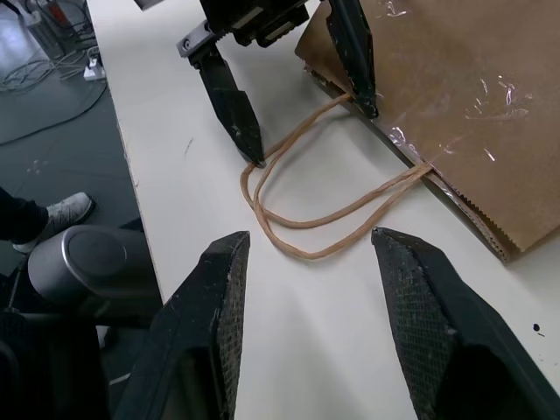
| 3D distance between point column 345, row 145 and point column 460, row 197 | 74 millimeters |
| 3D distance between point column 399, row 127 and point column 207, row 39 | 120 millimeters |
| 3D distance between point column 309, row 227 and point column 298, row 381 | 76 millimeters |
| lens-to-point column 345, row 145 distance | 214 millimeters |
| depth at point column 399, row 127 | 194 millimeters |
| nearer the camera, point column 298, row 381 or point column 460, row 197 | Point column 298, row 381 |
